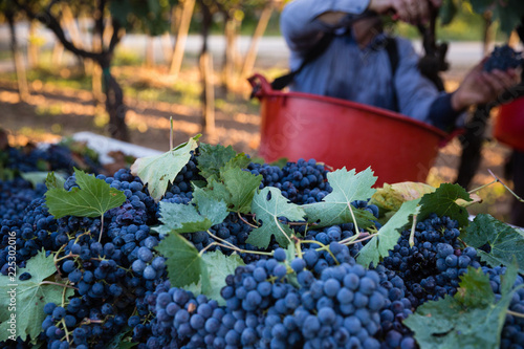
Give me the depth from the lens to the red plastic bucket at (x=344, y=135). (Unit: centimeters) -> 117.1
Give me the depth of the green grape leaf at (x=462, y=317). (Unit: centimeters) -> 69.1
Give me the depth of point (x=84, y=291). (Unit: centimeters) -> 73.1
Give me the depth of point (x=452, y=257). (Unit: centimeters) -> 74.5
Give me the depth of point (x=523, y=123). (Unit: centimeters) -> 142.7
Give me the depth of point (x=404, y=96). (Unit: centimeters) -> 150.7
